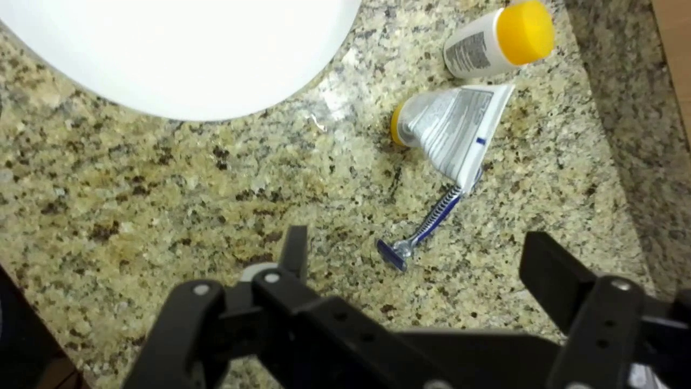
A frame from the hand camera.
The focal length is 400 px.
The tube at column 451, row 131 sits 9.8 in from the camera.
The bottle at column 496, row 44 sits 10.9 in from the camera.
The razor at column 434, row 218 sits 14.8 in from the camera.
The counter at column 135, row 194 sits 13.3 in from the camera.
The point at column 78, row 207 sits 13.1 in from the camera.
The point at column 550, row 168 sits 15.7 in from the camera.
